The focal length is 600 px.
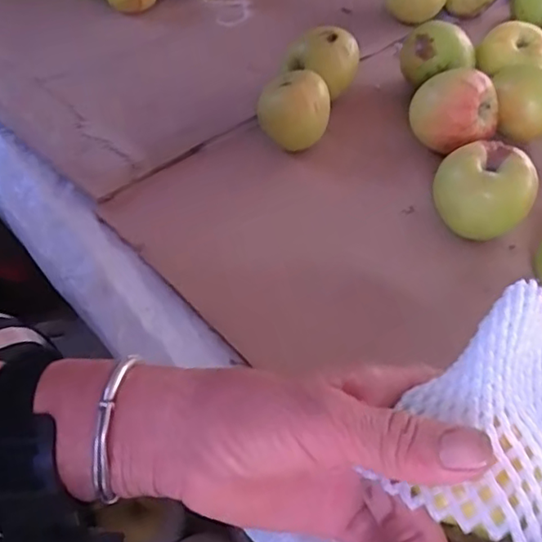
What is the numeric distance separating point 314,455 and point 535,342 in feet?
0.390

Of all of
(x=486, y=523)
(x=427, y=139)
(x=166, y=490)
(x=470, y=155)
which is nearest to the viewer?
(x=486, y=523)

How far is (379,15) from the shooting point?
0.671 meters

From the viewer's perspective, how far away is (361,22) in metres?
0.658

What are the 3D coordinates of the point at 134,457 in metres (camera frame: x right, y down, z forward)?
(-0.054, 0.073, 0.233)

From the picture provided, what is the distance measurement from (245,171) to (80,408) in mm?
294

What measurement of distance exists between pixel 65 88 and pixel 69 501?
16.18 inches

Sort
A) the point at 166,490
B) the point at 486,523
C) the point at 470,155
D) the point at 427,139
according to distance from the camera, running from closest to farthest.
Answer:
the point at 486,523
the point at 166,490
the point at 470,155
the point at 427,139

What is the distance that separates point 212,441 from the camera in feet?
0.719

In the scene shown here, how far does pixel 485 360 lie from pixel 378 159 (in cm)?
29.4

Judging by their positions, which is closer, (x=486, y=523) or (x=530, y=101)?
(x=486, y=523)

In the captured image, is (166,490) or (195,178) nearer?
(166,490)

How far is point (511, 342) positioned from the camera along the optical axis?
25.5cm

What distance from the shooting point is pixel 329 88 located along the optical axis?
51.9 cm

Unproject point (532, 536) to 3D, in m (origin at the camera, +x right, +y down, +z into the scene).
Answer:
(0.089, 0.090, 0.204)

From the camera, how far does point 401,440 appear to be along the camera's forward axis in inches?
8.22

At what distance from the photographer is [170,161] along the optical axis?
19.10 inches

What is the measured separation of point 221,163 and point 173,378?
11.51 inches

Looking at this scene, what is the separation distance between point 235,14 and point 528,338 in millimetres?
521

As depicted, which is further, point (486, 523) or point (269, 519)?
point (269, 519)

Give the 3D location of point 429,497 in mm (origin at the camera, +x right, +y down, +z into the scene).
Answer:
(58, 83, 219)

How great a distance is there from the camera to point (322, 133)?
494 mm

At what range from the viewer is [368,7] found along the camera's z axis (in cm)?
67.7
